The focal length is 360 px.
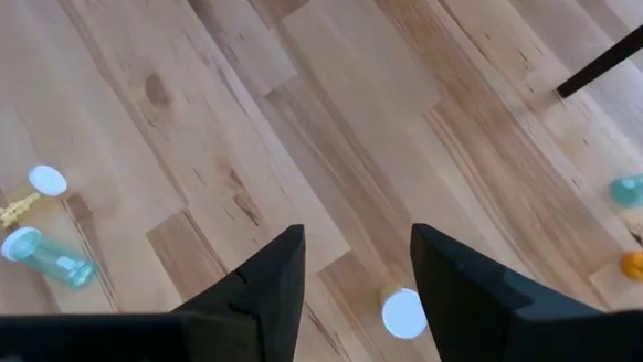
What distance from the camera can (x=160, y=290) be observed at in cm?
28.4

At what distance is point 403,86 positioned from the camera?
290 mm

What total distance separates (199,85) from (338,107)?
12.1cm

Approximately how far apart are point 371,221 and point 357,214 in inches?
0.48

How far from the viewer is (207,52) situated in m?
0.309

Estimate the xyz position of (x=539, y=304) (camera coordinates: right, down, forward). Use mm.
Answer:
(37, 21, 60)

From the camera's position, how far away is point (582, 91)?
27.7cm

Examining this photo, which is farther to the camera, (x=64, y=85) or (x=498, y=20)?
(x=64, y=85)

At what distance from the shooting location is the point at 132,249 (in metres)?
0.290

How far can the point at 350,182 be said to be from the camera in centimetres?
28.3

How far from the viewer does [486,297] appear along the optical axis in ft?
0.212

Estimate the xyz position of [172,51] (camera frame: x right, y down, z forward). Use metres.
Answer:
(-0.129, -0.113, 0.312)

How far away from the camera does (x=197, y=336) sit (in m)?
0.037

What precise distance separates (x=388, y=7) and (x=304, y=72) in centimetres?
9.1

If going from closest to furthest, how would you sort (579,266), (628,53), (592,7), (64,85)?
(628,53) → (579,266) → (592,7) → (64,85)

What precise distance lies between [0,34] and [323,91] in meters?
0.302

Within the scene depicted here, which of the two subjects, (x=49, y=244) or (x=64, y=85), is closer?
(x=49, y=244)

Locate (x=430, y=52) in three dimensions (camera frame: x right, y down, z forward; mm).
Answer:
(90, -106, 292)

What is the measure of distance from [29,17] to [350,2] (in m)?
0.294

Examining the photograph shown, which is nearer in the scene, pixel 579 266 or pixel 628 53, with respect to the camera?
pixel 628 53

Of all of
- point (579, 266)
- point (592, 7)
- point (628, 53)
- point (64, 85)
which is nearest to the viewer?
point (628, 53)

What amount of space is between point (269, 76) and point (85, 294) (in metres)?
0.229

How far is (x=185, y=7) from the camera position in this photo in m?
0.318
